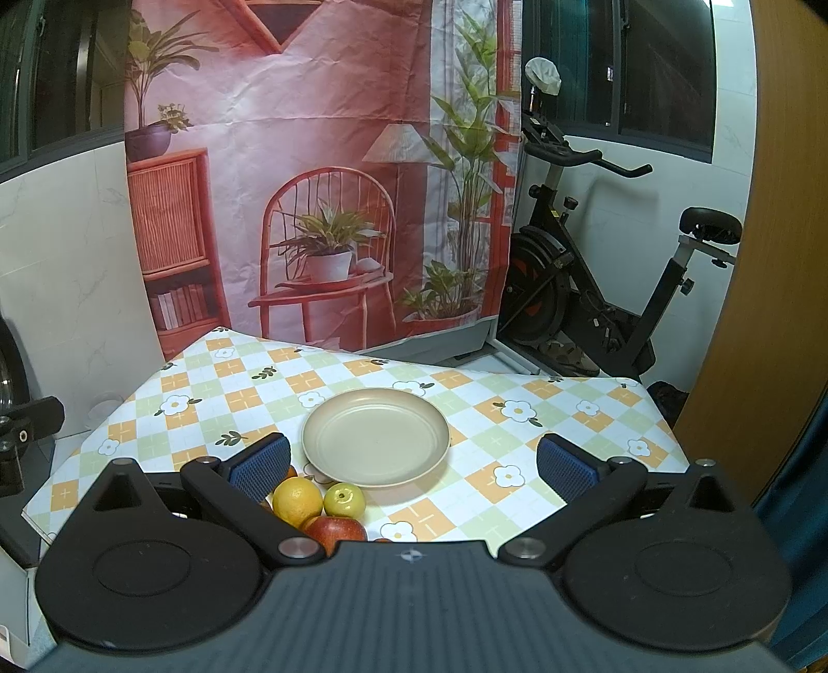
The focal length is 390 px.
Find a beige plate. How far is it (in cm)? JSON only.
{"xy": [375, 437], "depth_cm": 52.2}
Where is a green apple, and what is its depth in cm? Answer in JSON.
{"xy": [344, 500], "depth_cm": 38.3}
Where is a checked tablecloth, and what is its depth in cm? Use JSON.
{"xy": [248, 398], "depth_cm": 58.9}
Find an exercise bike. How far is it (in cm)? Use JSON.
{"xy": [595, 290], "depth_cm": 123.8}
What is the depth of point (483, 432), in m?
0.543
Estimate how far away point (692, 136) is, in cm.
103.4
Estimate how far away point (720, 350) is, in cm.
65.9
